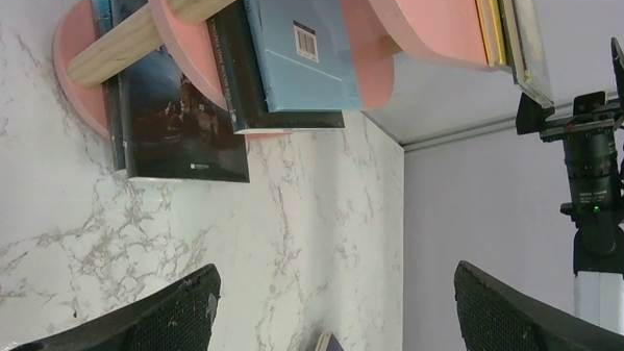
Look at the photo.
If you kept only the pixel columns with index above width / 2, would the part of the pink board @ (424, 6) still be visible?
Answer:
Yes
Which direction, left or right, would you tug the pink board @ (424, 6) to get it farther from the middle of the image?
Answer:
Right
